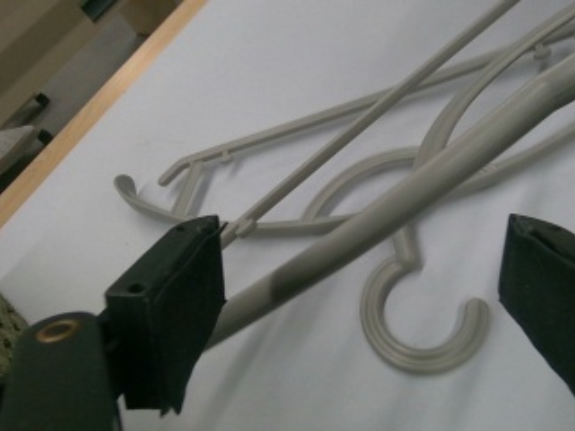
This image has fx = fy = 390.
Measured from the camera, the spot at (552, 320) is 7.3 cm away.
The actual distance between the spot at (557, 198) and the spot at (20, 33) is close to 149.3 cm.
The vector from the spot at (405, 372) to the spot at (40, 119) has a length of 208.6 cm.
The camera is separated from the spot at (405, 372) by 18.3 cm.
The distance from the camera to the spot at (20, 33) is 122.3 cm.
For the spot at (78, 175) versus the spot at (40, 119), the deeper object is the spot at (40, 119).
